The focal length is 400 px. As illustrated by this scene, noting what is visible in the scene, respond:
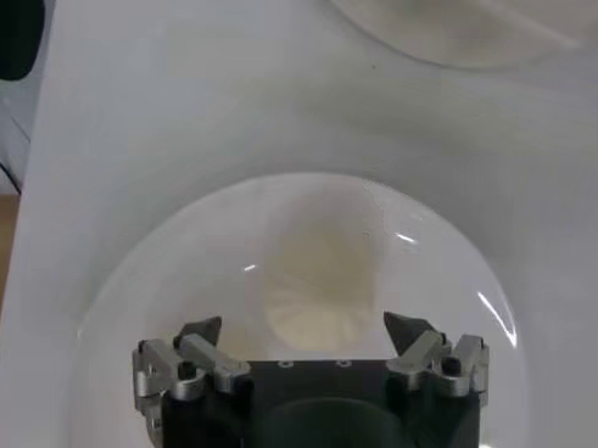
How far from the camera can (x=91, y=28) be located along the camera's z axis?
261 mm

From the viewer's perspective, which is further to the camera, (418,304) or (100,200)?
(418,304)

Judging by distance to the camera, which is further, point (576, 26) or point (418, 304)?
point (576, 26)

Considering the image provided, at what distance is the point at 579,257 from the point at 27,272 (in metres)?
0.41

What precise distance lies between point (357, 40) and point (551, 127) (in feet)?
0.55

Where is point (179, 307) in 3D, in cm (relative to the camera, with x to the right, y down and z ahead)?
(-7.9, 5.5, 26.0)

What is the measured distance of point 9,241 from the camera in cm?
94.9

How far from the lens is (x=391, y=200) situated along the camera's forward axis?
272mm

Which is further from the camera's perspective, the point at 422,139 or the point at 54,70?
the point at 422,139

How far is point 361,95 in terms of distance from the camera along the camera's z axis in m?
0.29

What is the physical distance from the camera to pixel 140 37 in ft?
0.87

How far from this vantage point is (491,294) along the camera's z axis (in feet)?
0.92

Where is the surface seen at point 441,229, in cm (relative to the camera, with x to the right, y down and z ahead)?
(9.7, 0.4, 27.7)

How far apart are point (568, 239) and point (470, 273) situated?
0.351 ft

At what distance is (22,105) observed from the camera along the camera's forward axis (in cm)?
71.6

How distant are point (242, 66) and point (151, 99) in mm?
66

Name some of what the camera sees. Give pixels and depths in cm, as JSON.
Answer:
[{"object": "plate", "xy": [139, 304], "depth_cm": 24.7}, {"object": "bun", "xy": [320, 274], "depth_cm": 28.0}]

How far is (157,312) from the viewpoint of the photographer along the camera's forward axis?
0.26m
